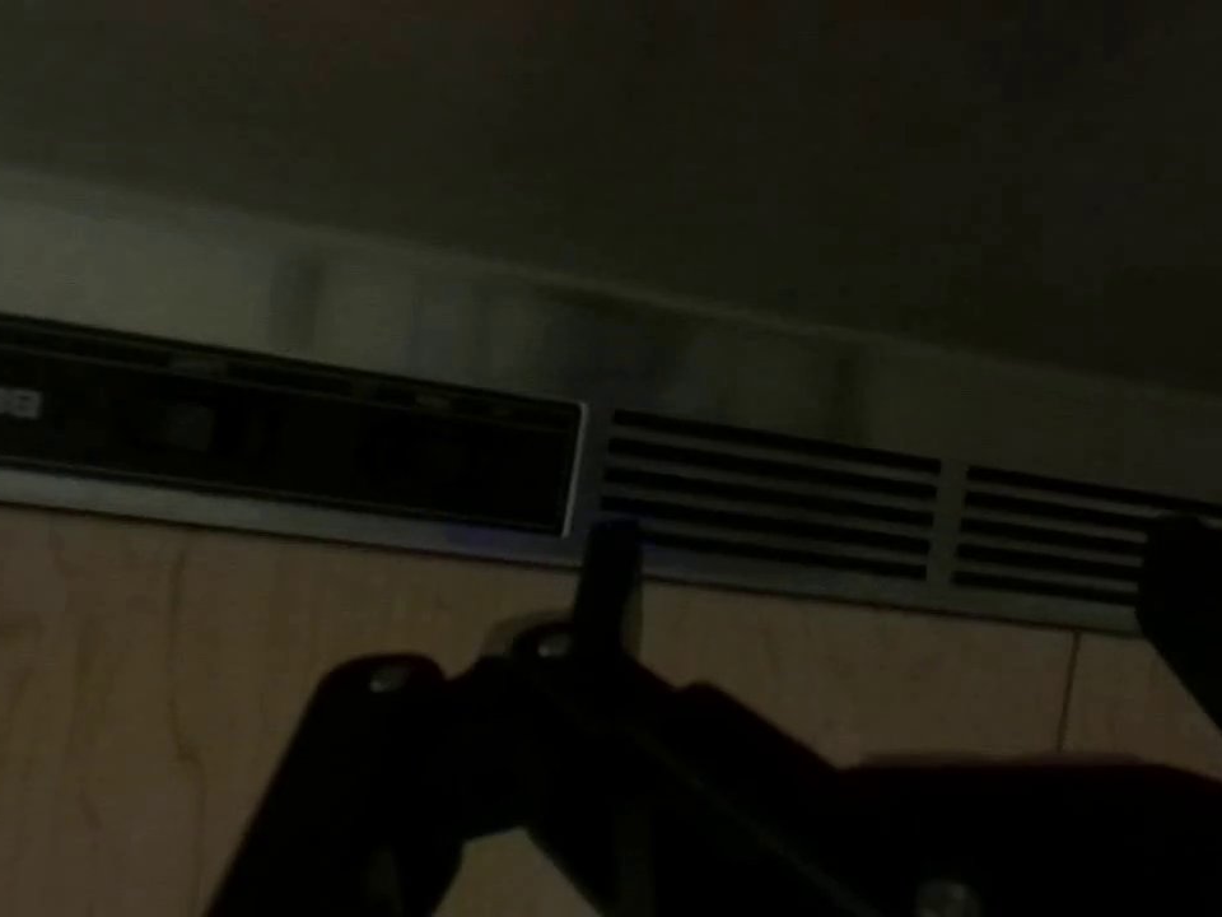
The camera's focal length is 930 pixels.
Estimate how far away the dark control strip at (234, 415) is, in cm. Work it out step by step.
Physical size ~ 2.9 cm
Edge pixels: (223, 493), (244, 352)
Size in the image = sqrt((244 - 223)**2 + (493 - 352)**2) = 143 px
Distance from the camera = focal length * physical size / size in the image = 930 * 2.9 / 143 = 18.9 cm
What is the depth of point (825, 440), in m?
0.221
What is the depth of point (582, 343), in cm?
20.7
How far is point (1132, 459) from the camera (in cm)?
24.0
